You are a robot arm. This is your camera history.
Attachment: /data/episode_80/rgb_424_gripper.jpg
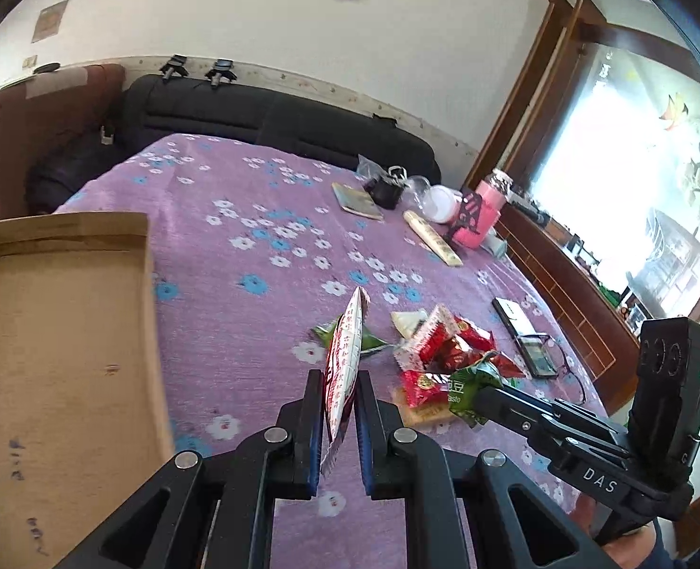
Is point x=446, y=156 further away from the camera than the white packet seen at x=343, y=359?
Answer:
Yes.
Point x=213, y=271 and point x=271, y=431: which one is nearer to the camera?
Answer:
point x=271, y=431
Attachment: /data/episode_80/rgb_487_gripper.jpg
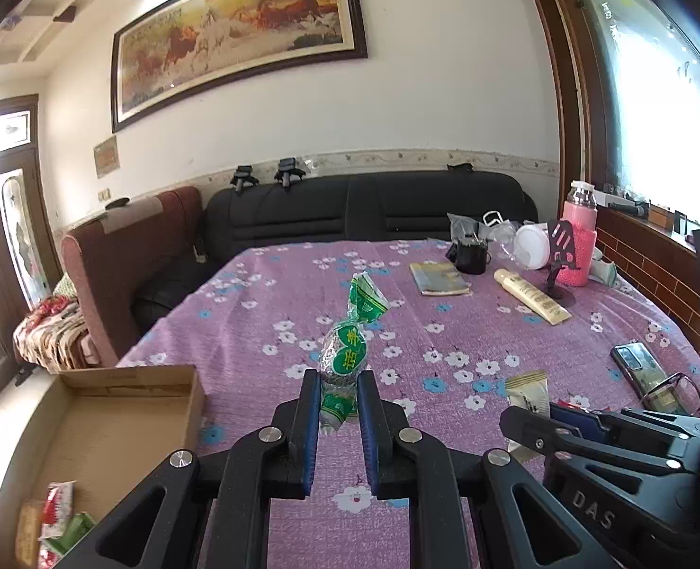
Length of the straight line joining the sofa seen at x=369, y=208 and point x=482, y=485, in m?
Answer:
1.412
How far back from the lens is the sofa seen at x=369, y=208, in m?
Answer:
1.402
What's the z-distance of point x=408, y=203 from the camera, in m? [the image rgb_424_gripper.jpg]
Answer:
0.633
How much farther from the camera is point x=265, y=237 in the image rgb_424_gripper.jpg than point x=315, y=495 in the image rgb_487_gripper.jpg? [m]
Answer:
0.159
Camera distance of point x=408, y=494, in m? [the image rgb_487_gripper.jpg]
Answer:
0.062
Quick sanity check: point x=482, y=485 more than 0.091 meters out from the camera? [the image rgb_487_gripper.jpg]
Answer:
No.
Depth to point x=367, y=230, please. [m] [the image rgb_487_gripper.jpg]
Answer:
1.404
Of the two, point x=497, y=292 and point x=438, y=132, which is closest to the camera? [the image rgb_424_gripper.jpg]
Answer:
point x=497, y=292
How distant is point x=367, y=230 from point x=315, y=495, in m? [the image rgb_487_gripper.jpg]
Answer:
1.308
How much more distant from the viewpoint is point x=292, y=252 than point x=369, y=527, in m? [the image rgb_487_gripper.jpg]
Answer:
0.481
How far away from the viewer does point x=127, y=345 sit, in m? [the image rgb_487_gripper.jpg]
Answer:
1.053
